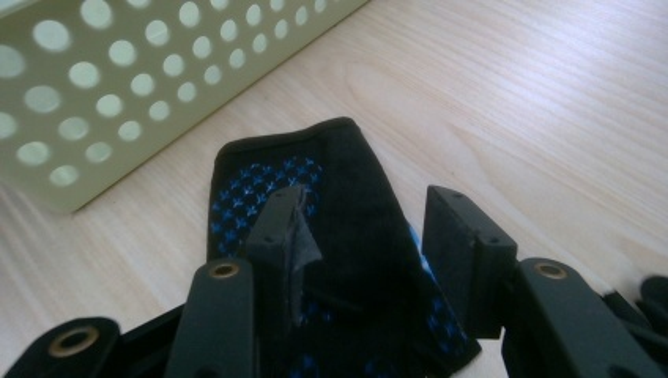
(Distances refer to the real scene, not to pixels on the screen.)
- Could you work out the distance between the spot at x=342, y=293 and the spot at x=104, y=148?
- 0.11 meters
- In terms of distance from the camera, by what margin does the spot at x=643, y=104 exceed the black glove at x=347, y=237?
- 0.06 meters
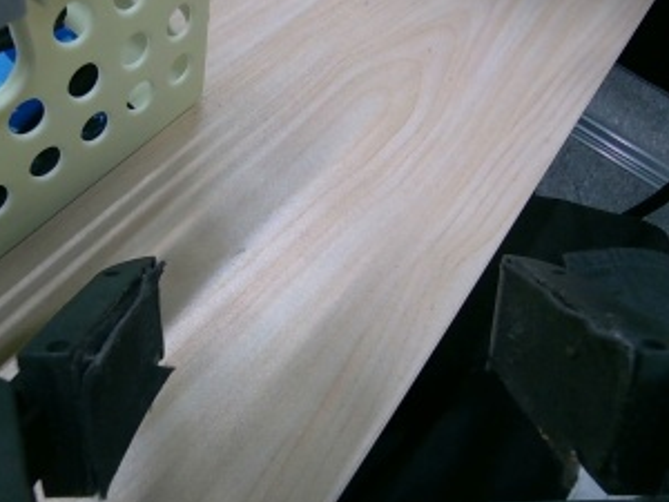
- Could you work out the distance between the basket at x=27, y=117 and the spot at x=406, y=275?
- 0.10 meters
- In terms of distance from the camera, by what margin does the spot at x=522, y=219 exceed the spot at x=259, y=159?
- 0.15 meters
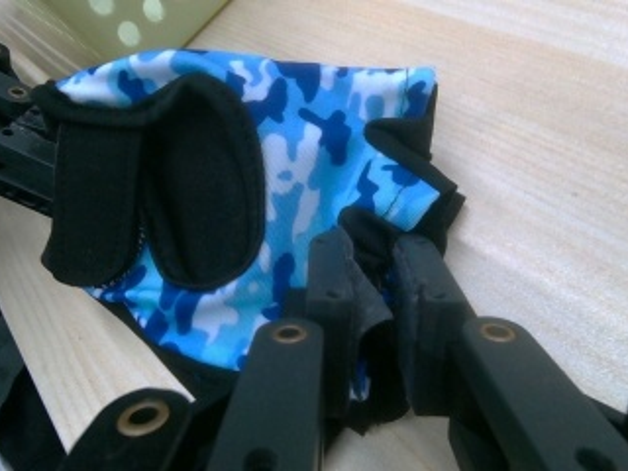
- Could you work out the distance between the glove at x=305, y=185 and the spot at x=71, y=358?
- 0.10 meters
